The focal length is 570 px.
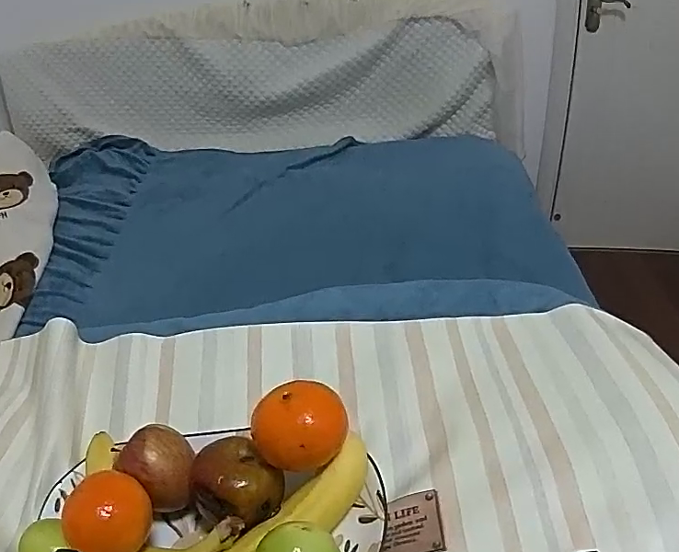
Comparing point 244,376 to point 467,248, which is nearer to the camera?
point 244,376

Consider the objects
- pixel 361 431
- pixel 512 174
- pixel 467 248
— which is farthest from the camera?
pixel 512 174

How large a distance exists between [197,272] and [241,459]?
847 millimetres

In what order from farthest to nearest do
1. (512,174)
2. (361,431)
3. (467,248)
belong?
(512,174)
(467,248)
(361,431)

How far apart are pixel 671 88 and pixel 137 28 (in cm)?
168.3

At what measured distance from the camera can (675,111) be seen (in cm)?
168.7

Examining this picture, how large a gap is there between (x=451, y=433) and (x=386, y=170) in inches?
44.53

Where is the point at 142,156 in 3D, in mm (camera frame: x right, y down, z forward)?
(-561, -363, 1569)

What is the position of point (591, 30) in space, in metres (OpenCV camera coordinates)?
(0.769, -0.802, 1.547)

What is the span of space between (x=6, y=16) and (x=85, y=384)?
1.533 m

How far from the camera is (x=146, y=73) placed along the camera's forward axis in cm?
153.6

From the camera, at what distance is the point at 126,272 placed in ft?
3.870

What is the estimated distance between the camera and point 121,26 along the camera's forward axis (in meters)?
1.468

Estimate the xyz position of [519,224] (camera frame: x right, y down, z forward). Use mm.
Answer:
(398, -126, 1232)

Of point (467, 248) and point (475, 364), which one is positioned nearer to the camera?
point (475, 364)

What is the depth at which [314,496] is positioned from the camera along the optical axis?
0.341m

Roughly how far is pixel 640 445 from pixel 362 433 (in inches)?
8.16

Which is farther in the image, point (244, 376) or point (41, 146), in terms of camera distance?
point (41, 146)

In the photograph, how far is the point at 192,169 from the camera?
1523 mm

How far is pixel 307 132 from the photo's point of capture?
1.643 metres

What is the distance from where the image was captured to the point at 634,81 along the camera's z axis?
1636 millimetres

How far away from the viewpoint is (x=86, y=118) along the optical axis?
1.580 metres

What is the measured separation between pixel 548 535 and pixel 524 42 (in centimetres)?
160.6
